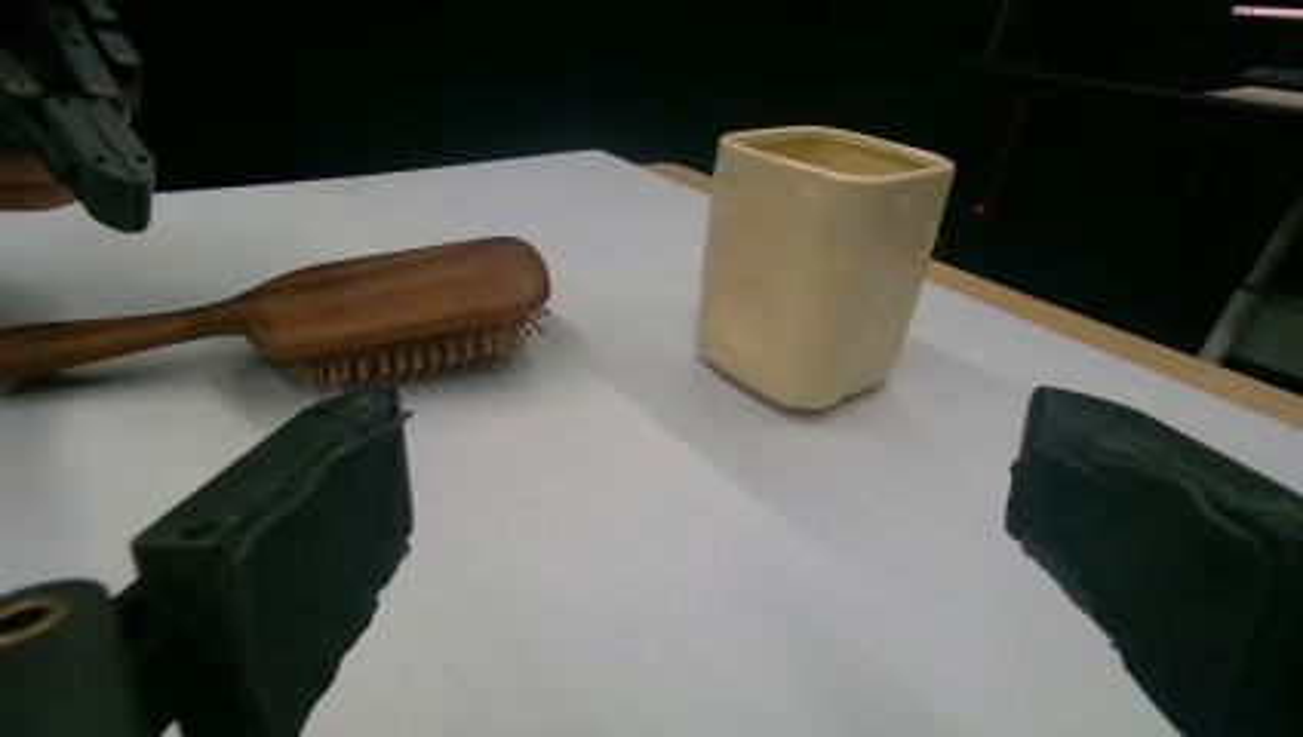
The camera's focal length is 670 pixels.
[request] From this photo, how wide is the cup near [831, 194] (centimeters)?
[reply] It's about 10 cm across.
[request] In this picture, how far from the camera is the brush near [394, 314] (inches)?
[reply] The depth is 11 in.
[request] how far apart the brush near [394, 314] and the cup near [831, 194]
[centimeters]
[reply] Looks like 18 cm.
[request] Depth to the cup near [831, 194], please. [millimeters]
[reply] 248 mm or so.
